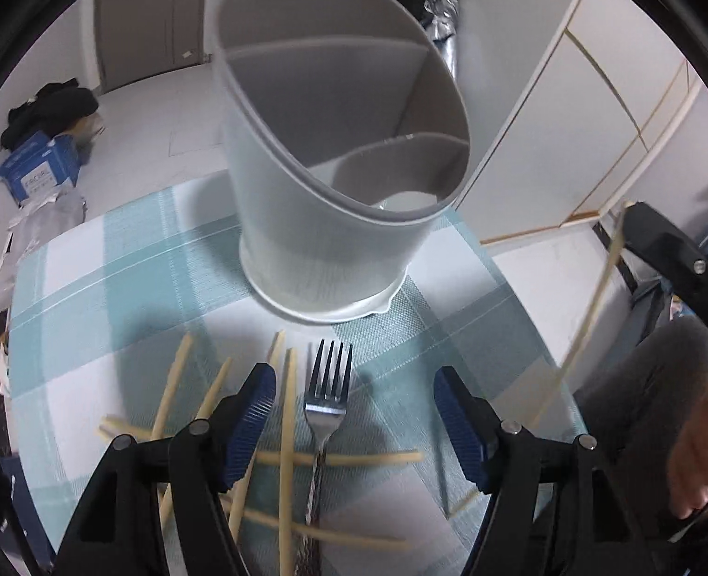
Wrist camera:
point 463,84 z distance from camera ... 34.0 cm
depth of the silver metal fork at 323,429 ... 14.1 cm
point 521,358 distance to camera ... 20.3 cm
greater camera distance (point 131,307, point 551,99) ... Point 551,99
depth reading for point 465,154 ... 10.4 cm
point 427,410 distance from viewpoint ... 16.8 cm
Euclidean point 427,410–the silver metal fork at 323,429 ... 6.9 cm
